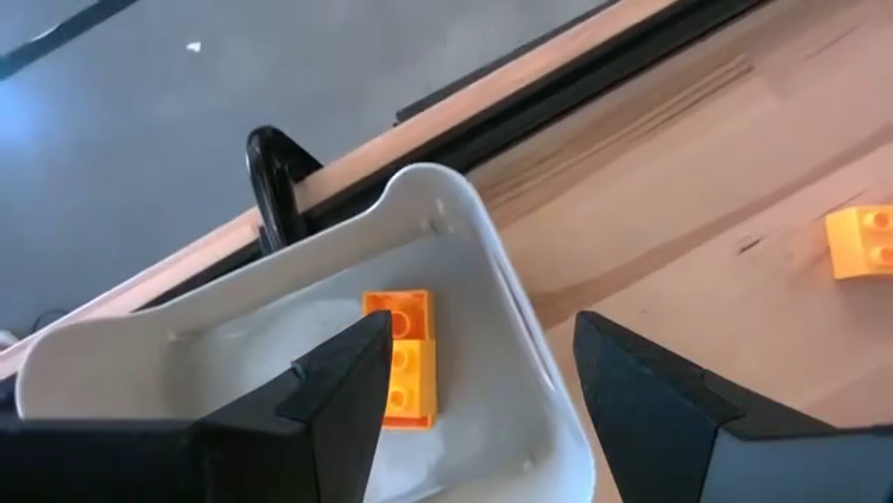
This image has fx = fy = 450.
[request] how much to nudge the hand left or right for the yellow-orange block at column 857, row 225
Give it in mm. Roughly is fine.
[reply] right: 178 mm
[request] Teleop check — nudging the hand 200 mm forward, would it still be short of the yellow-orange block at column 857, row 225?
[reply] no
